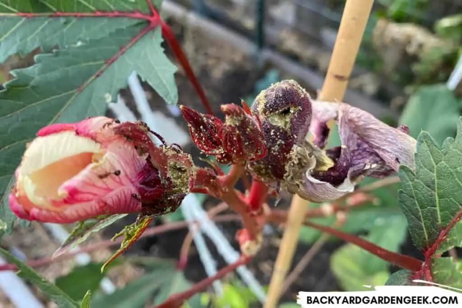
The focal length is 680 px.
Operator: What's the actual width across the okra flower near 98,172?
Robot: 3.1 cm
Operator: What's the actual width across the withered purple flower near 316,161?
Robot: 4.0 cm
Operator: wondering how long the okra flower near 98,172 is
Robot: 5.7 cm
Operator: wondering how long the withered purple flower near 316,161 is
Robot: 6.1 cm
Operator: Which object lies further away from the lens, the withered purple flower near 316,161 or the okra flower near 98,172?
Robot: the withered purple flower
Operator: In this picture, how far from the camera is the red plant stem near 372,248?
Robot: 30.4 cm
